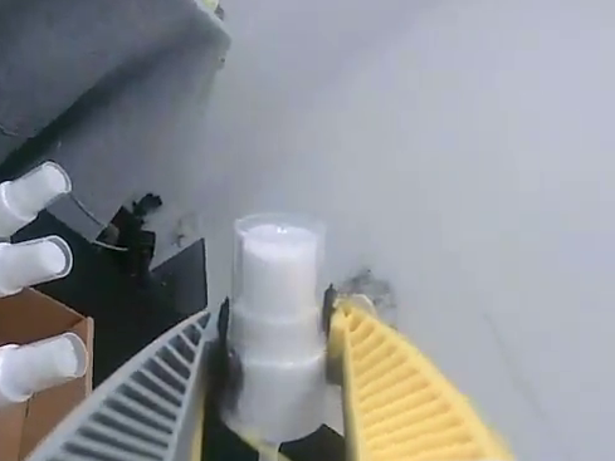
Out of the spot at <4, 425> and the spot at <469, 69>, which one is the farther away?
the spot at <469, 69>
what is the distance from camera to the spot at <418, 35> minus the distance to the spot at <517, 324>
approximately 392 mm
distance the spot at <444, 160> and the spot at <4, 425>
approximately 899 mm
Work out which of the spot at <444, 160> and the spot at <27, 47> is closer to the camera.
the spot at <27, 47>
Length of the straight line joining the spot at <493, 238> and the spot at <469, 69>?
approximately 380 mm
Looking at this photo, what's the depth of the spot at <493, 238>?
approximately 958 mm
